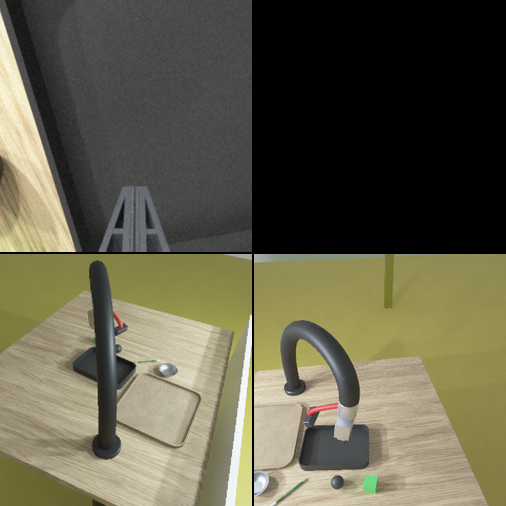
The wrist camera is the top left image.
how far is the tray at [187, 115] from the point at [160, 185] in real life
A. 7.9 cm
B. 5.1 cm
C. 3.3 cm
B
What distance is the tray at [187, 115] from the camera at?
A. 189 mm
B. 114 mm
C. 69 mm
A
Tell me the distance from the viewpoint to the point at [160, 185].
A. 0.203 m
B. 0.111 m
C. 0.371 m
A
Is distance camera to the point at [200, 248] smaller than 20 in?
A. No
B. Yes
B
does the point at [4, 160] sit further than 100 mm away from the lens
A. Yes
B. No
A
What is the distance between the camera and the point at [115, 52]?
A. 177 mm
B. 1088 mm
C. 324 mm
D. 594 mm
A
